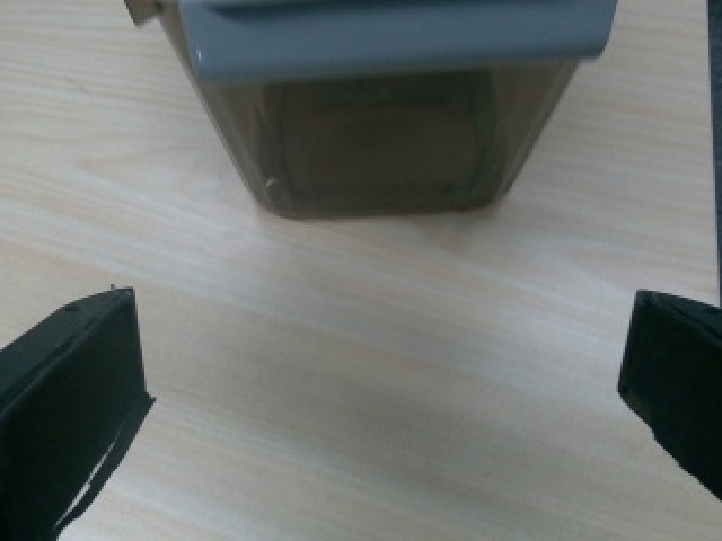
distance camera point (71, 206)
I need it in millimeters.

about 236 mm

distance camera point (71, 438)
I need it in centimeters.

about 6 cm

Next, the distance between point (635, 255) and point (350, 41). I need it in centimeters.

about 15 cm

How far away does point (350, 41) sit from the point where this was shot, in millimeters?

about 132 mm

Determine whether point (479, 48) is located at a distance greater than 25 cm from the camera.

no

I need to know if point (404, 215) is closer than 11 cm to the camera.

no

